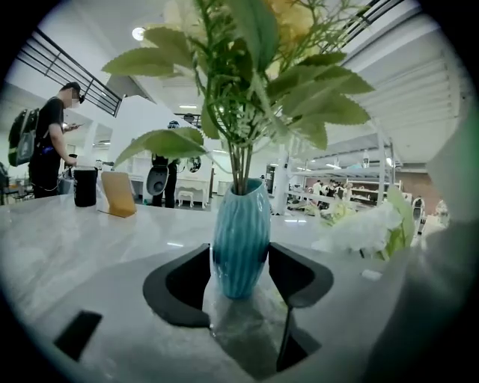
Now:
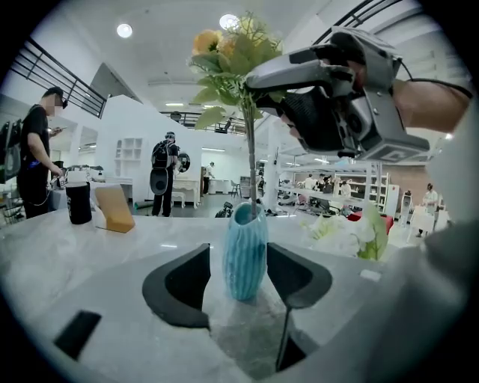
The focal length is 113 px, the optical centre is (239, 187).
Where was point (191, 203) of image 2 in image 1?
[200, 203]
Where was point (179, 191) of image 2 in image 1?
[189, 191]
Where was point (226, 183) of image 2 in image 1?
hidden
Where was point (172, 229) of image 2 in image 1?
[173, 218]
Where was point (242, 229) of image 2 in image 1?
[241, 201]
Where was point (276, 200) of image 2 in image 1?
[285, 204]
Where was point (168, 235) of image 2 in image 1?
[167, 223]
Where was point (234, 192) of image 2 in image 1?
hidden
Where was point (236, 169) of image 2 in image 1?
hidden
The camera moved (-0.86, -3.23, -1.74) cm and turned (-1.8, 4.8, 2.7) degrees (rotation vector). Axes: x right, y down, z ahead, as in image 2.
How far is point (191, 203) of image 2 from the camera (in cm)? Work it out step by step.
Match in image 1: (200, 203)
Lens distortion: small
With the camera's turn undone = (200, 203) rotated by (1.8, -4.8, -2.7) degrees = (190, 202)
Shift in x = 190 - 191 = -1 px, too small to triangulate
Estimated depth: about 304.7 cm
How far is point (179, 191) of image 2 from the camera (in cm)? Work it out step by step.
Match in image 1: (189, 191)
Lens distortion: small
With the camera's turn undone = (189, 191) rotated by (1.8, -4.8, -2.7) degrees = (177, 190)
Shift in x = 177 - 179 = -2 px, too small to triangulate
Estimated depth: about 283.6 cm
